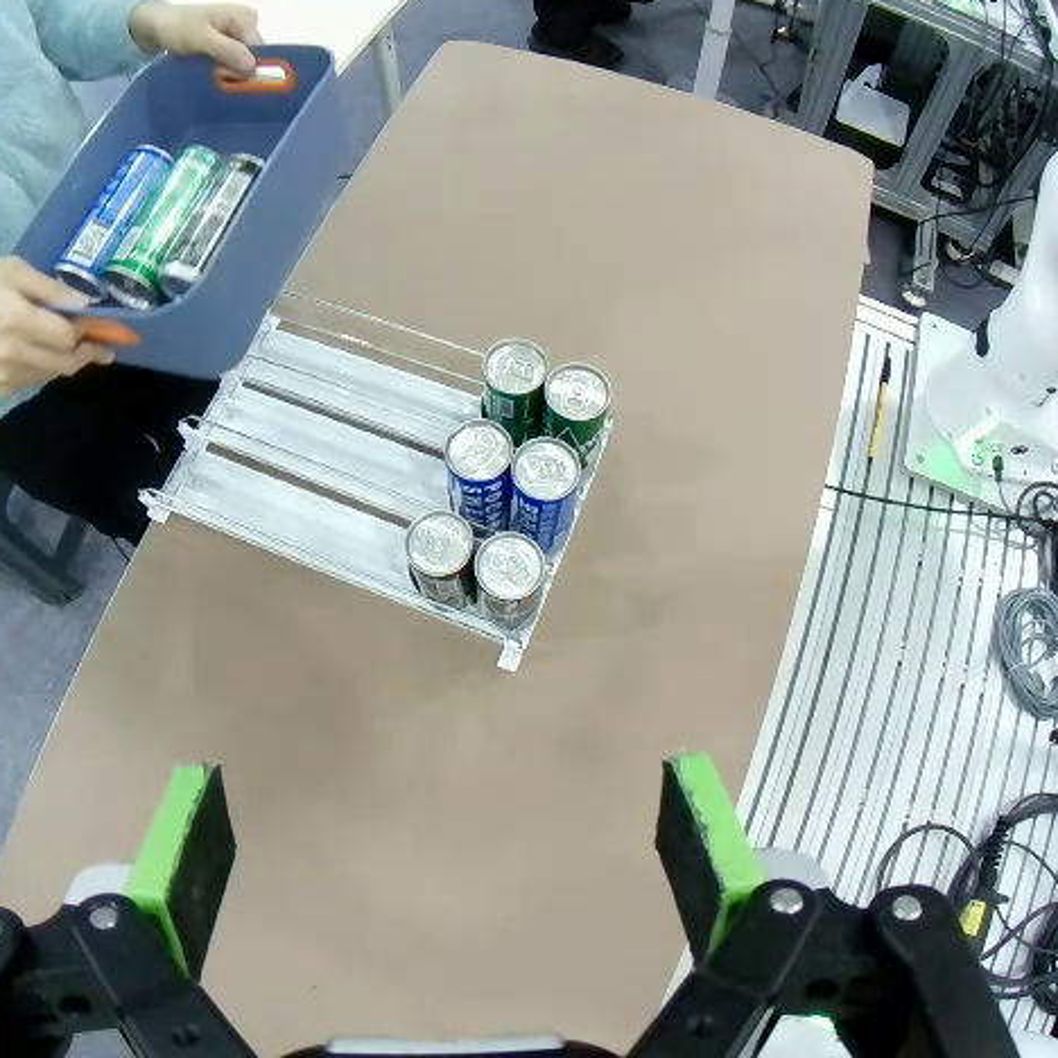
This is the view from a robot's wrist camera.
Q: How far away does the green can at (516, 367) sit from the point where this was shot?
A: 24.8 in.
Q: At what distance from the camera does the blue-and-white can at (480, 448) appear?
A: 23.8 in.
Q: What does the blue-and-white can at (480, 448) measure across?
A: 1.7 in.
